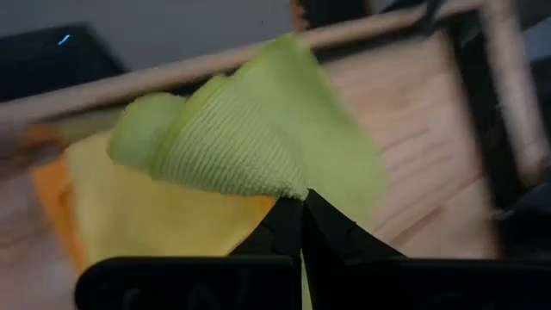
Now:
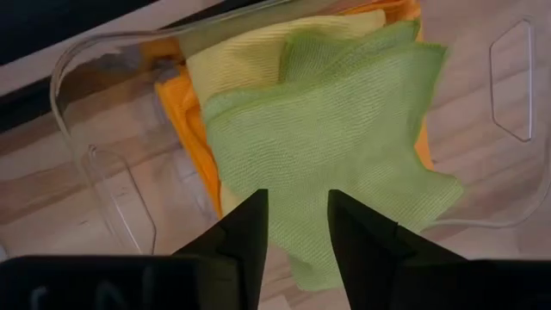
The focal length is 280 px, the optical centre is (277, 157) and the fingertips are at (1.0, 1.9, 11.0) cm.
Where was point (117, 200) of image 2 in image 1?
out of view
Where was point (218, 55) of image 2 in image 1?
[99, 144]
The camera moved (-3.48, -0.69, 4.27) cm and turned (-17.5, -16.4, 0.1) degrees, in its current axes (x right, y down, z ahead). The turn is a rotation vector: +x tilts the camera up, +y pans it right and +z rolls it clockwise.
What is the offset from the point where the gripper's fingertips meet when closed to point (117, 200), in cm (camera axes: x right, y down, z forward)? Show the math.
In image 1: out of view, so can't triangulate
Depth by eye: about 23.9 cm
Right of the camera = (x - centre x) * depth / focal length = (117 - 277) * 23.9 / 280 = -13.7 cm
Down from the camera = (y - centre y) * depth / focal length = (200 - 157) * 23.9 / 280 = 3.7 cm
From the fingertips = (right, down, depth) - fingertips = (-13.7, 3.7, 23.9) - (1.0, 1.9, 11.0) = (-14.7, 1.8, 12.9) cm
Between the fingers? no
